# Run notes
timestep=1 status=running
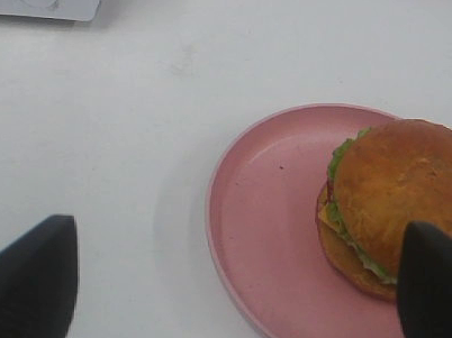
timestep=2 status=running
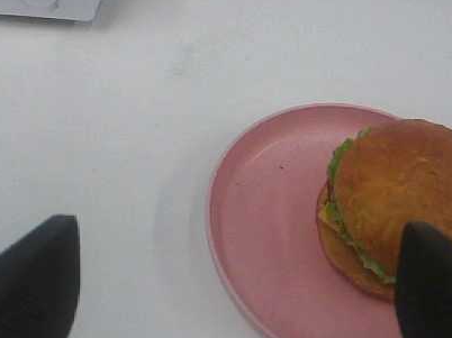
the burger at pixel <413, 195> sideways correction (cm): right 9.6
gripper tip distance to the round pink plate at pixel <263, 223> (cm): 27.6
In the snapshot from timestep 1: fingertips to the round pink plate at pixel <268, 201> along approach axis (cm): 25.2
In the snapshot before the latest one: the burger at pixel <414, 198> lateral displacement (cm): right 9.6
